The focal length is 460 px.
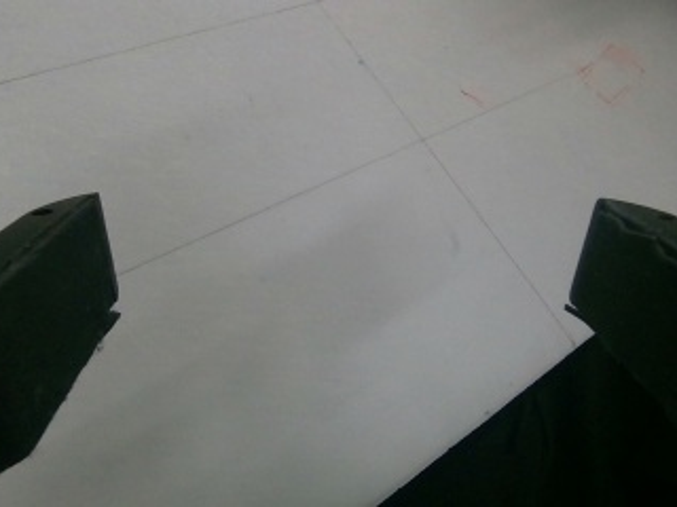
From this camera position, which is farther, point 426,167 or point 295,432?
point 426,167

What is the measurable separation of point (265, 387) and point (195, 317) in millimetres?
33

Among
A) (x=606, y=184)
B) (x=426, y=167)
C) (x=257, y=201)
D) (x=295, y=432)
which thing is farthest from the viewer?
(x=606, y=184)

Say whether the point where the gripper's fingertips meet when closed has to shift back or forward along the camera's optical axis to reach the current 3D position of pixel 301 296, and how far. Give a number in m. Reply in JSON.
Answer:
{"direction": "forward", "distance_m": 0.058}

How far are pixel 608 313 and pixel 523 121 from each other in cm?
17.3

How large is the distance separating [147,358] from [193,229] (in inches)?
1.91

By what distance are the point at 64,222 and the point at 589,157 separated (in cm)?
23.7

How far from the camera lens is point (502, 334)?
18.1 centimetres

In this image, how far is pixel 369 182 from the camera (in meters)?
0.19

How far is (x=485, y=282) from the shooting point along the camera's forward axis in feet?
0.62

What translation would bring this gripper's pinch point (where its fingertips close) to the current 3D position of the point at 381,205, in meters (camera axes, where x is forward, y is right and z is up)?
(0.083, 0.018, 0.015)

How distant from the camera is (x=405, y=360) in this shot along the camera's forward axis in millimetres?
167

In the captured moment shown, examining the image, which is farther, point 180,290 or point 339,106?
point 339,106

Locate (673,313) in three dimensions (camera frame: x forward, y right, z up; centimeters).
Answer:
(7.0, 4.9, -0.9)

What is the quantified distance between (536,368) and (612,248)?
4.43 inches

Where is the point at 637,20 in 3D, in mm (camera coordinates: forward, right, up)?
(290, 183, 144)

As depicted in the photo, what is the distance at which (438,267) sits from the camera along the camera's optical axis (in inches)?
7.32

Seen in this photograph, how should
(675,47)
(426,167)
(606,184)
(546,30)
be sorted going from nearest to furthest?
(426,167) < (606,184) < (546,30) < (675,47)

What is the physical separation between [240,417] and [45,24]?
179 mm

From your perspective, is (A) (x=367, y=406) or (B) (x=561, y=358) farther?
(B) (x=561, y=358)

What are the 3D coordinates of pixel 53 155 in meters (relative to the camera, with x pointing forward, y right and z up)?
(0.164, -0.105, 0.036)

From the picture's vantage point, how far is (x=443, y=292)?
0.18 metres

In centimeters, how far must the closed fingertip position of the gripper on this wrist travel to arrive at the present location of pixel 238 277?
6.7

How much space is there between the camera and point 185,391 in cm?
14.3

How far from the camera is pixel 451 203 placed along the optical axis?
0.20 m

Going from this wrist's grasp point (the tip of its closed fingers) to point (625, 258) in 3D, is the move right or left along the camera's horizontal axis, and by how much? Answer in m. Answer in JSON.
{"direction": "right", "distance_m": 0.048}

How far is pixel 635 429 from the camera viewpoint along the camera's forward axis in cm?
17.7
